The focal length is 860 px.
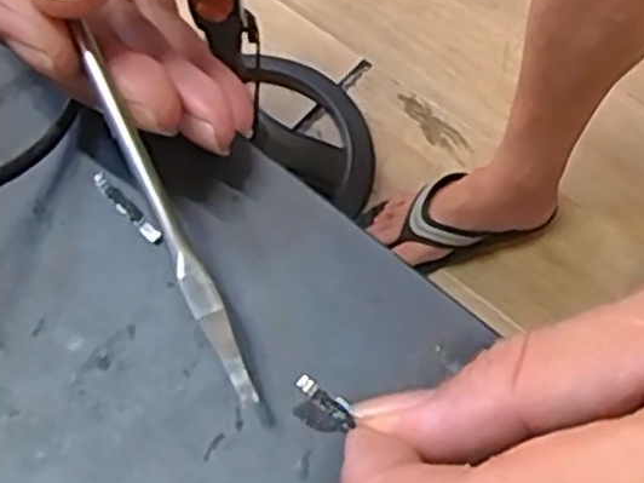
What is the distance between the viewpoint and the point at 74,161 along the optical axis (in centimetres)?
21.4

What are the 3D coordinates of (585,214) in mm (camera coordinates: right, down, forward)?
(330, -33, 1066)

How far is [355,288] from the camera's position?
199mm

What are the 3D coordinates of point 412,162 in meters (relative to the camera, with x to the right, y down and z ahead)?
(0.117, -0.102, 1.111)

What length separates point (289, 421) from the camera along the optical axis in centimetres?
18.4

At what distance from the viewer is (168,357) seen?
19.1cm

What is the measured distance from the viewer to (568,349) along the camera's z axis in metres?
0.160

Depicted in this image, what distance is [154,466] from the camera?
18.0 cm

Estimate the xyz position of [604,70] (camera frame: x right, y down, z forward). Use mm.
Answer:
(277, -167, 834)

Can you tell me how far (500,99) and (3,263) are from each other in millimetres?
1026

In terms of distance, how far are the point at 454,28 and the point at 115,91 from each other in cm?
108.1

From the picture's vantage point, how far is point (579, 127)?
36.56 inches

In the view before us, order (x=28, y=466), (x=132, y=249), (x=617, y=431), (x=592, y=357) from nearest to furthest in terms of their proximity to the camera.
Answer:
(x=617, y=431), (x=592, y=357), (x=28, y=466), (x=132, y=249)

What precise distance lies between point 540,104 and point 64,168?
739 mm

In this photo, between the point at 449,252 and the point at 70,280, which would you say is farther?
the point at 449,252

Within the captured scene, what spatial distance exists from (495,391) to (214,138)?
0.276ft

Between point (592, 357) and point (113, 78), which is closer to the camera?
point (592, 357)

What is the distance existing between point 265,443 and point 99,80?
84 millimetres

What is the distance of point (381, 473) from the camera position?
0.148m

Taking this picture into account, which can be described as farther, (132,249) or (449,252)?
(449,252)

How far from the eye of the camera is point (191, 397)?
187mm

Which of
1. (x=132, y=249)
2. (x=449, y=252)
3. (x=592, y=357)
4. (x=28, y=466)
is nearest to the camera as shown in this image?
(x=592, y=357)
